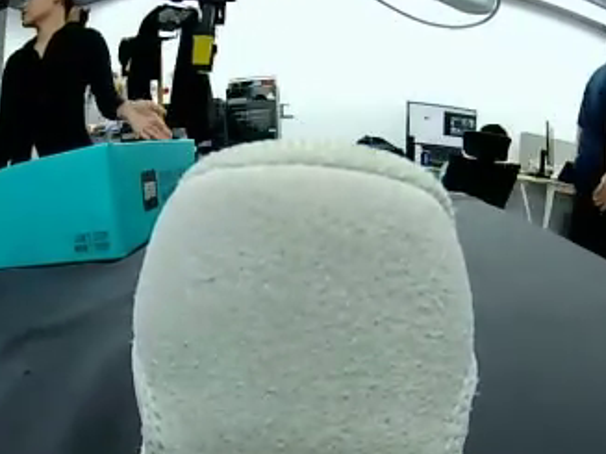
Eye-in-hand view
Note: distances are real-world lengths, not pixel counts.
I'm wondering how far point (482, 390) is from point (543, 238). About 18.6 in apart.
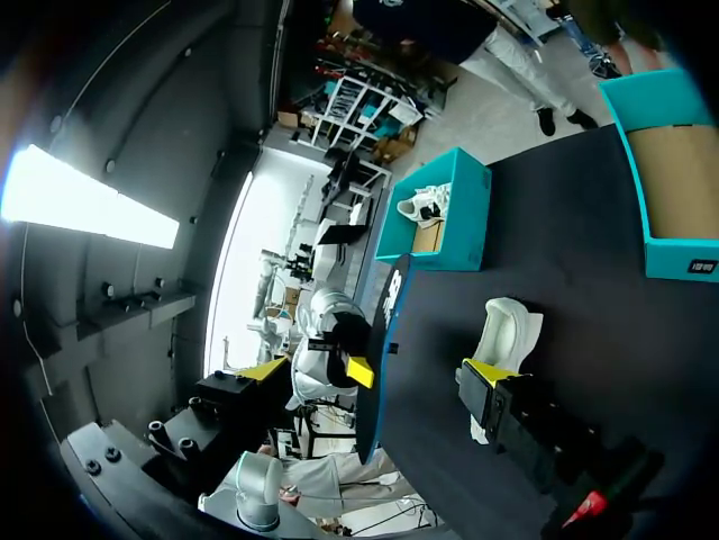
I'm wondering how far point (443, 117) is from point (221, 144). About 166.3 in apart.
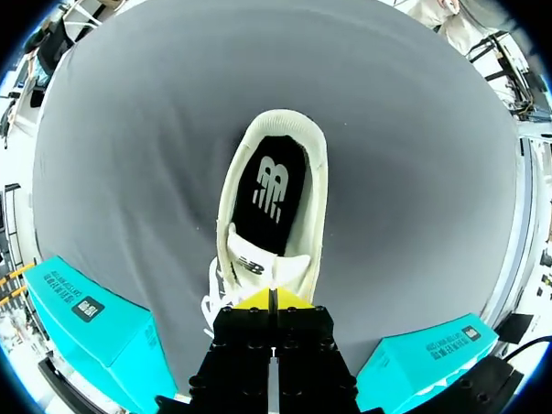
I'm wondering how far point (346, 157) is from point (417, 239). About 6.4 in apart.
